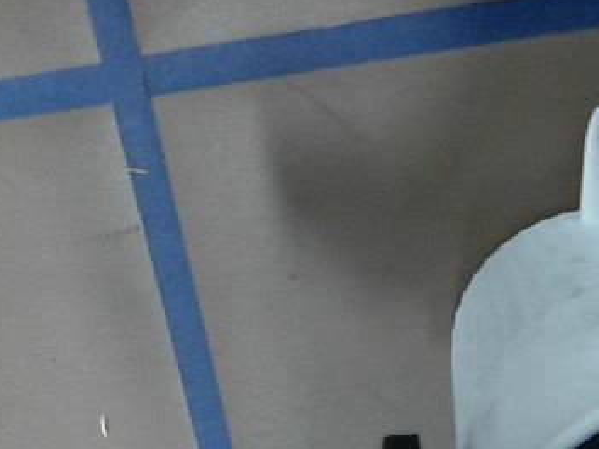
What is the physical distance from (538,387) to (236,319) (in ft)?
0.345

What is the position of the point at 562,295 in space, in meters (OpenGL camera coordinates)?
(0.053, -0.015, -0.157)

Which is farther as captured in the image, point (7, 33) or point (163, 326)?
point (163, 326)

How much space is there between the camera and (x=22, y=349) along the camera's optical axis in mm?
234

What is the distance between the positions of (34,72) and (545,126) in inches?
5.04

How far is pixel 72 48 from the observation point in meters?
0.202

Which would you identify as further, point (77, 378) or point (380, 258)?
point (77, 378)

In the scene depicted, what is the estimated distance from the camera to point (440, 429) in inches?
8.99

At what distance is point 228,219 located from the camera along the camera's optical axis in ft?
0.700

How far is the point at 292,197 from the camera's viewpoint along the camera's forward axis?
8.23 inches

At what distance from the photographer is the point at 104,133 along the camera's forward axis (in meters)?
0.209

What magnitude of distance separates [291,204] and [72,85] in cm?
6.2

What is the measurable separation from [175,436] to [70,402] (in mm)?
32

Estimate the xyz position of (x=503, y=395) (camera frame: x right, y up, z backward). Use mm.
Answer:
(38, -32, -145)

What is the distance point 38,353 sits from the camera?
234 mm

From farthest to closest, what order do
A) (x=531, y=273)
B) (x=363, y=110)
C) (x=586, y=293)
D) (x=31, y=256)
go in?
(x=31, y=256) → (x=363, y=110) → (x=531, y=273) → (x=586, y=293)

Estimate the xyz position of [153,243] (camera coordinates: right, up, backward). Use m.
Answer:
(-0.039, -0.005, -0.218)

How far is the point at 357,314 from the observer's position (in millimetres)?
219

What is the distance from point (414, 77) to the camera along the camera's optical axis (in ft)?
0.638

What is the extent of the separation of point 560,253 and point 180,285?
103mm

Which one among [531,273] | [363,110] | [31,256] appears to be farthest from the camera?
[31,256]

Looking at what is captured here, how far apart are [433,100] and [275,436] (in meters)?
0.109
